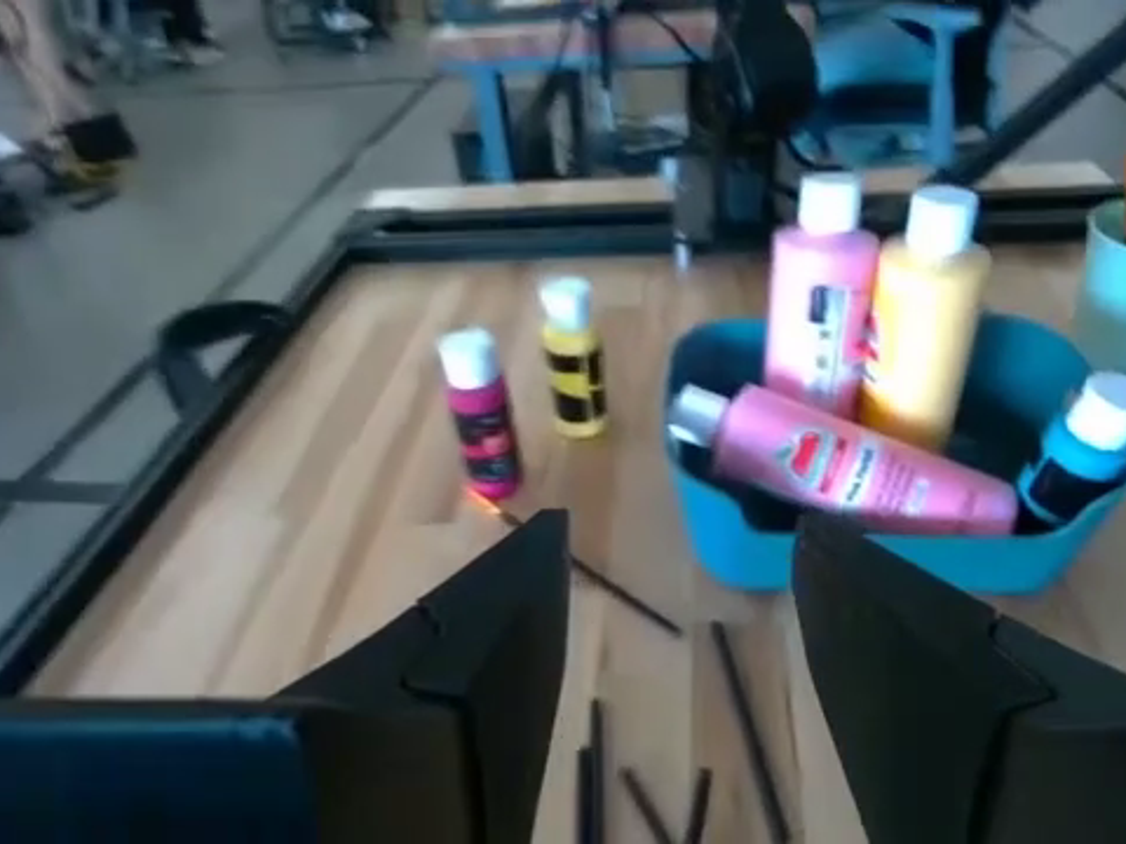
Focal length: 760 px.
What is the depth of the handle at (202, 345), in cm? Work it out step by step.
True size ~ 8.7 cm
Endpoints: (161, 381), (252, 303)
Apparent size = sqrt((252 - 161)**2 + (381 - 303)**2) = 120 px
Depth = focal length * true size / apparent size = 760 * 8.7 / 120 = 55.1 cm
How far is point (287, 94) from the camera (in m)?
4.441
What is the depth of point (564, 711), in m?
0.332
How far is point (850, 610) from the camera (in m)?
0.087
